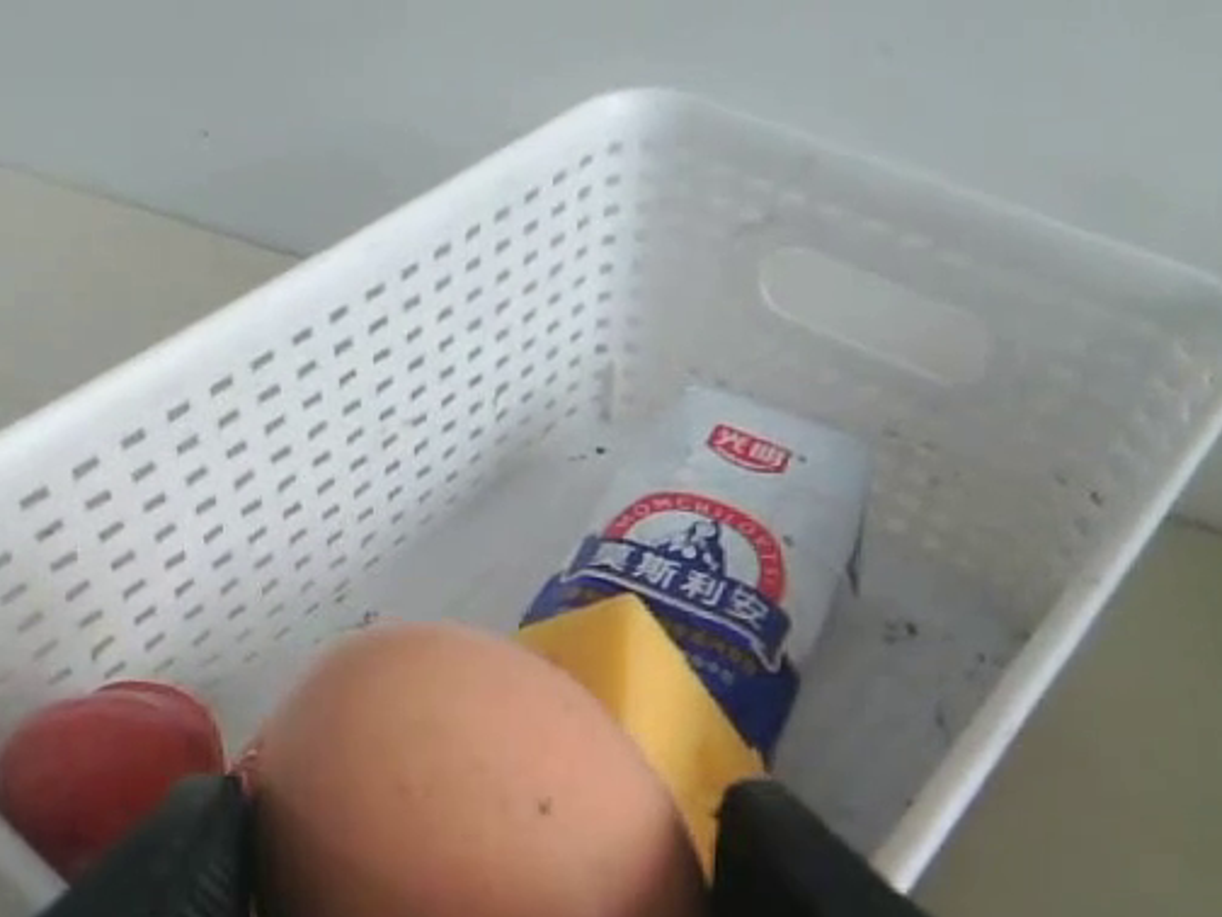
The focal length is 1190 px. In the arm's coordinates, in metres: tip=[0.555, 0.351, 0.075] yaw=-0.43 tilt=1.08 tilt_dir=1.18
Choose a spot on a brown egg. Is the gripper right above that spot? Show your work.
Brown egg: pixel (478, 850)
Spot straight below the gripper: (470, 851)
Gap right in the picture ≈ 0.001 m
Gap up in the picture ≈ -0.010 m
Picture right, in the arm's axes = (cos(yaw), sin(yaw)) = (cos(-0.43), sin(-0.43)) = (0.909, -0.417)
Picture up, in the arm's axes = (-sin(yaw), cos(yaw)) = (0.417, 0.909)
Move = gap right × picture right + gap up × picture up = 0.001 × (0.909, -0.417) + (-0.010) × (0.417, 0.909) = (-0.003, -0.010) m
Target = tip + move = (0.555, 0.351) + (-0.003, -0.010) = (0.552, 0.341) m
Length of the move = √((-0.003)² + (-0.010)²) = 0.010 m
Lined up (within 0.02 m)? 0.010 < 0.02, so yes
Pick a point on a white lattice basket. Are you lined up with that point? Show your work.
White lattice basket: pixel (432, 340)
Spot straight below the gripper: (470, 851)
Gap right in the picture ≈ -0.011 m
Gap up in the picture ≈ 0.146 m
Picture right, in the arm's axes = (cos(yaw), sin(yaw)) = (cos(-0.43), sin(-0.43)) = (0.909, -0.417)
Picture up, in the arm's axes = (-sin(yaw), cos(yaw)) = (0.417, 0.909)
Move = gap right × picture right + gap up × picture up = -0.011 × (0.909, -0.417) + 0.146 × (0.417, 0.909) = (0.051, 0.137) m
Target = tip + move = (0.555, 0.351) + (0.051, 0.137) = (0.606, 0.488) m
Length of the move = √(0.051² + 0.137²) = 0.146 m
Lined up (within 0.02 m)? 0.146 ≥ 0.02, so no
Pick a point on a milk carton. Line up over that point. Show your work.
Milk carton: pixel (738, 549)
Spot straight below the gripper: (470, 851)
Gap right in the picture ≈ 0.048 m
Gap up in the picture ≈ 0.092 m
Picture right, in the arm's axes = (cos(yaw), sin(yaw)) = (cos(-0.43), sin(-0.43)) = (0.909, -0.417)
Picture up, in the arm's axes = (-sin(yaw), cos(yaw)) = (0.417, 0.909)
Move = gap right × picture right + gap up × picture up = 0.048 × (0.909, -0.417) + 0.092 × (0.417, 0.909) = (0.082, 0.064) m
Target = tip + move = (0.555, 0.351) + (0.082, 0.064) = (0.637, 0.415) m
Length of the move = √(0.082² + 0.064²) = 0.104 m
Already lined up (within 0.02 m)? 0.104 ≥ 0.02, so no
